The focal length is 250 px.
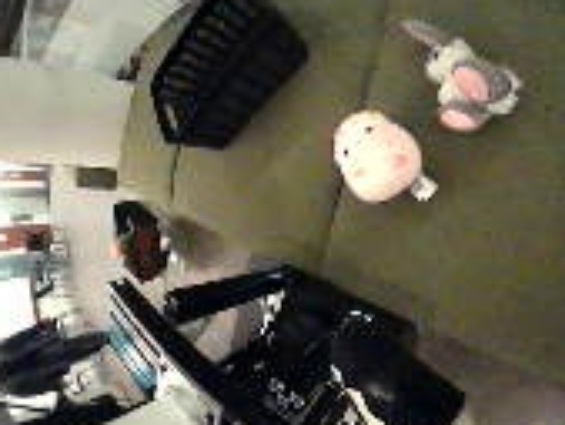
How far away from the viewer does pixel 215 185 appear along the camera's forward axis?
65.6cm

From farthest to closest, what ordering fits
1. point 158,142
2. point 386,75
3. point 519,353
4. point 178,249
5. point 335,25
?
point 178,249
point 158,142
point 335,25
point 386,75
point 519,353

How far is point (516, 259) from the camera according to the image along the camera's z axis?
0.279 meters

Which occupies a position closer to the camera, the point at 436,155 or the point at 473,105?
the point at 473,105

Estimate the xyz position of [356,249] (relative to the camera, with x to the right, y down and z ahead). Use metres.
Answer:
(0.131, 0.064, 0.436)

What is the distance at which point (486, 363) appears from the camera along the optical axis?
1.946ft

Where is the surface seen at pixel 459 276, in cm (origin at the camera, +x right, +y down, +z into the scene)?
(27.6, 9.1, 32.9)

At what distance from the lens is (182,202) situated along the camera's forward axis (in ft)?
2.478

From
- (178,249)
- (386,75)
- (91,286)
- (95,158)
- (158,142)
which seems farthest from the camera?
(91,286)

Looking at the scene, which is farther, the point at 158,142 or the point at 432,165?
the point at 158,142

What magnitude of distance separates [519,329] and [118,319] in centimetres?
71.3

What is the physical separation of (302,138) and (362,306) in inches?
15.13

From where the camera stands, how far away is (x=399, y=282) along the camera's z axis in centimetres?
38.6

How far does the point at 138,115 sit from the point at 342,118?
939 mm

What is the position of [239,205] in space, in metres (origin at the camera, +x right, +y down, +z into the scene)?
(-0.104, -0.017, 0.605)

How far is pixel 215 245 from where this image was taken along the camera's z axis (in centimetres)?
133.3

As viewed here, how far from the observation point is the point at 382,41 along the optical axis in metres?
0.414

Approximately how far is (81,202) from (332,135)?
14.738 ft

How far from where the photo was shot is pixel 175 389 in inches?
11.07

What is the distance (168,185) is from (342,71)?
0.623m

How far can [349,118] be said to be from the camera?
0.369m

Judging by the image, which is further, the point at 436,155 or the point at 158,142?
the point at 158,142

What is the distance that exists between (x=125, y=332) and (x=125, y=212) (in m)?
1.256
